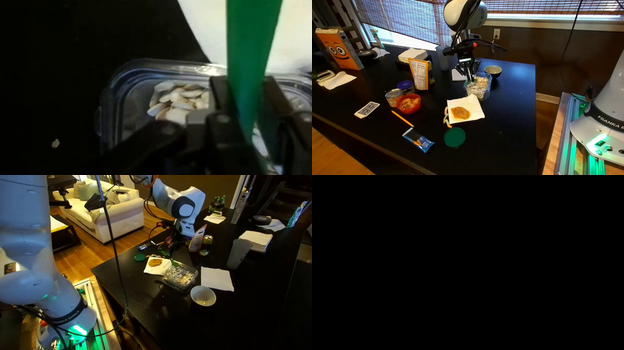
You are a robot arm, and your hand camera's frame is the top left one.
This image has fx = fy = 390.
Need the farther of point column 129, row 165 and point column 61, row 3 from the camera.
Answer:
point column 61, row 3
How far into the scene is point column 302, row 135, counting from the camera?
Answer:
11.7 centimetres
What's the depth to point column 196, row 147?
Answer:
12.3 centimetres
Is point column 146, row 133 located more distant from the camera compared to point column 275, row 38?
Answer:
no
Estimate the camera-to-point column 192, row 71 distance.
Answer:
23.4 centimetres
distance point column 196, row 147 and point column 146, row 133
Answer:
1.6 centimetres
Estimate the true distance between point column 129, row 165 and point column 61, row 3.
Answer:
23.8 centimetres
